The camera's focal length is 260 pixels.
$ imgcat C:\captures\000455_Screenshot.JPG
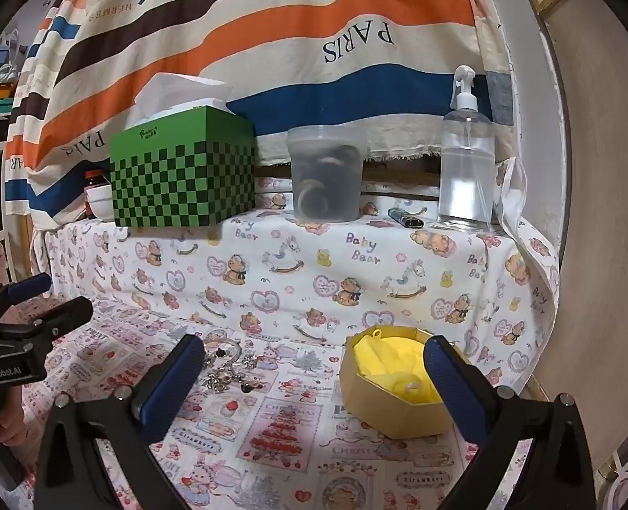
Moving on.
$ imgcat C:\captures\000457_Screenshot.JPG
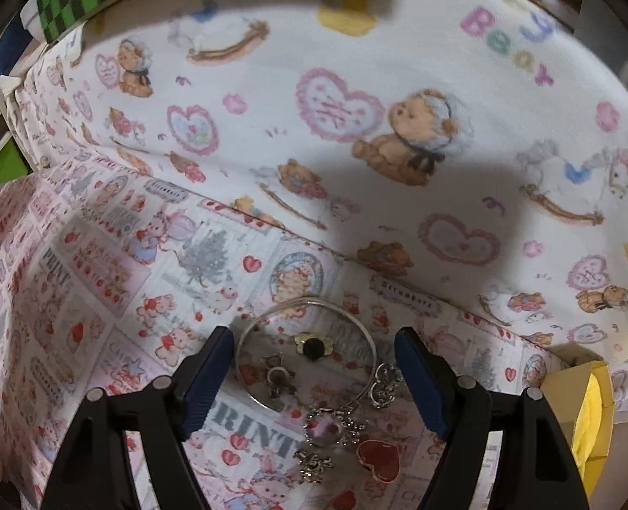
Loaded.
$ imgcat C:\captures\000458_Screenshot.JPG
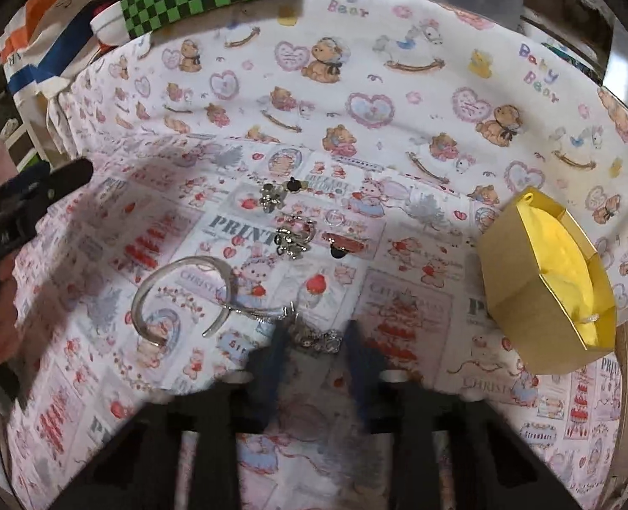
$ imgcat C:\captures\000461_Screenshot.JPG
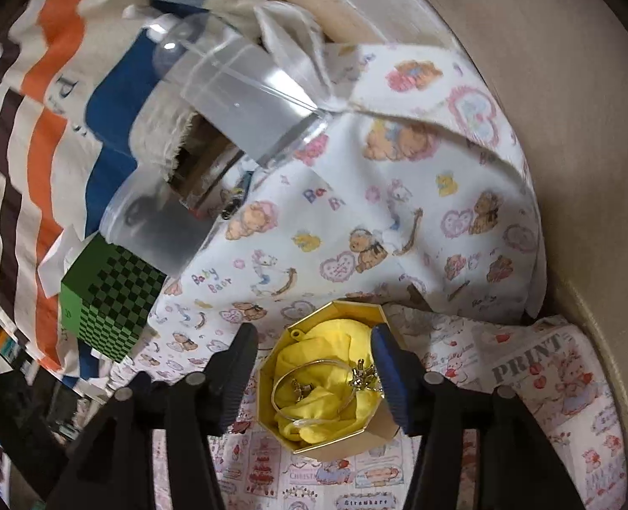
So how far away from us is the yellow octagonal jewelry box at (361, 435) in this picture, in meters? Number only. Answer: 0.116
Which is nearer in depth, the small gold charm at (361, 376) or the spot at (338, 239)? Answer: small gold charm at (361, 376)
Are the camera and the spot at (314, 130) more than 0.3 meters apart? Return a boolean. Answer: False
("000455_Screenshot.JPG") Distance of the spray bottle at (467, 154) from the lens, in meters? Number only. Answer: 0.245
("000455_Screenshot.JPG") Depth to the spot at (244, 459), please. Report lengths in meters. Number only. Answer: 0.138
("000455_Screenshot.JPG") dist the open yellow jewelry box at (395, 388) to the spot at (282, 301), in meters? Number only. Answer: 0.163
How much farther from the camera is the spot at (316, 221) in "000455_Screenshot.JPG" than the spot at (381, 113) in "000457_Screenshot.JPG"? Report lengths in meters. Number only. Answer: 0.204
